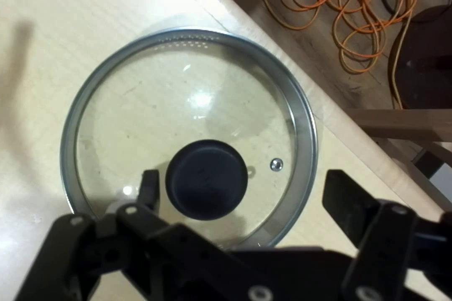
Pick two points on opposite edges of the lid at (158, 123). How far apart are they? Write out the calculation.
Physical span ≈ 21.7 cm
Edges: (72, 104), (316, 160)
Span in the image = √((316 - 72)² + (160 - 104)²) = 250 px
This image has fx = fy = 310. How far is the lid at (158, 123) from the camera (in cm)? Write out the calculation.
Distance = focal length · physical span / span in the image = 310 · 21.7 / 250 = 26.9 cm
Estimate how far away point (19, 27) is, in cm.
24.8
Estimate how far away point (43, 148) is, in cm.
26.6
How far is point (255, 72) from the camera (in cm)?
27.8
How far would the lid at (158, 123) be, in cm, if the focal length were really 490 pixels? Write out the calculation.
Distance = focal length · physical span / span in the image = 490 · 21.7 / 250 = 42.5 cm
